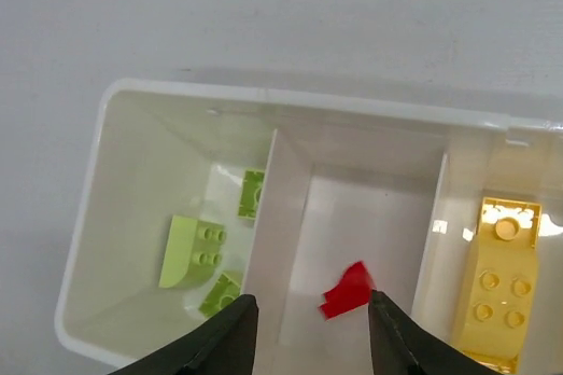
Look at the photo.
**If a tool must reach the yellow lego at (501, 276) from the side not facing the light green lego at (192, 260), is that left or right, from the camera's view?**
Right.

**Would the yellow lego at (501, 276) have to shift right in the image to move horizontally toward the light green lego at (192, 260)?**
No.

